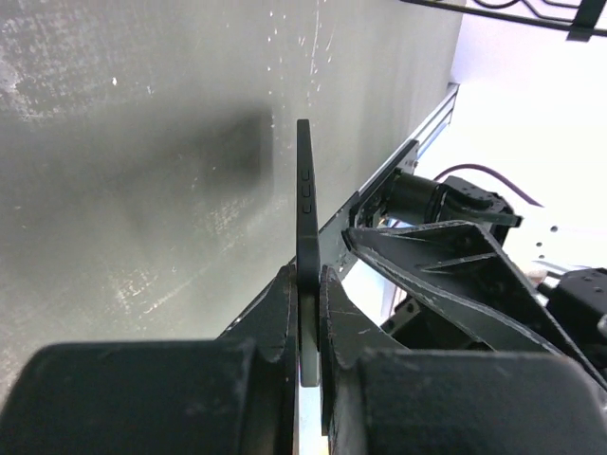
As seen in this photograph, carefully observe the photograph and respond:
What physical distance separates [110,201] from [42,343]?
0.219 feet

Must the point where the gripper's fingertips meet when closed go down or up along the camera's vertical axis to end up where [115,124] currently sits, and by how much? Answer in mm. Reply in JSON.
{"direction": "up", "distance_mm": 61}

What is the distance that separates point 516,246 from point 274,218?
0.286 metres

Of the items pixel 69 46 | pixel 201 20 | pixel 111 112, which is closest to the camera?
pixel 69 46

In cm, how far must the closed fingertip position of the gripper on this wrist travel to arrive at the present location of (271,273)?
16.8

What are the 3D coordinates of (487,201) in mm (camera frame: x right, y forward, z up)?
(196, 405, 29)

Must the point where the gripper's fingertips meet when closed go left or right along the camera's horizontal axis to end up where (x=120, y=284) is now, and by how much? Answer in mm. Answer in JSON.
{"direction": "left", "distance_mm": 93}

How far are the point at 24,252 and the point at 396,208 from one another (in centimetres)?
39.7

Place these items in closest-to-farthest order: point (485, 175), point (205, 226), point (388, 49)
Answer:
1. point (205, 226)
2. point (388, 49)
3. point (485, 175)

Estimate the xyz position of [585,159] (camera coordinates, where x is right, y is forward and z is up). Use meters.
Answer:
(0.469, 0.619, 0.116)

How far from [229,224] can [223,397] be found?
0.213 metres

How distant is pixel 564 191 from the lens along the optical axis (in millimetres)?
675

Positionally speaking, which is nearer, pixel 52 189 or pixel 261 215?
pixel 52 189

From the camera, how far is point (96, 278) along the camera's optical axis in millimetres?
168

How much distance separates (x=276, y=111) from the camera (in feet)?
0.786

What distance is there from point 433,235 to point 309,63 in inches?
5.66

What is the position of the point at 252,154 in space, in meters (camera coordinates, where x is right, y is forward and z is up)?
(-0.035, 0.235, 0.046)

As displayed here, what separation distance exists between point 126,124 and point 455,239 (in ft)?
0.565

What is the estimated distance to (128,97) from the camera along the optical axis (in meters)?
0.150

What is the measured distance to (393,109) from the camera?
1.403 feet

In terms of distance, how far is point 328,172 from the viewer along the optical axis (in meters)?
0.339

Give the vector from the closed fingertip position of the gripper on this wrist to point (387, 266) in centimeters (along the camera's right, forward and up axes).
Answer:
(3.9, 3.7, 0.0)

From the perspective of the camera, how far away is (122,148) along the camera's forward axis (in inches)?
6.17

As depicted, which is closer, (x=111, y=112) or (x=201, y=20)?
(x=111, y=112)

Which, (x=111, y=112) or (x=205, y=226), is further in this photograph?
(x=205, y=226)

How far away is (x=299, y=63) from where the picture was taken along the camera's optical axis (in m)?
0.242

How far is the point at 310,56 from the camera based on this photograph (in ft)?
0.818
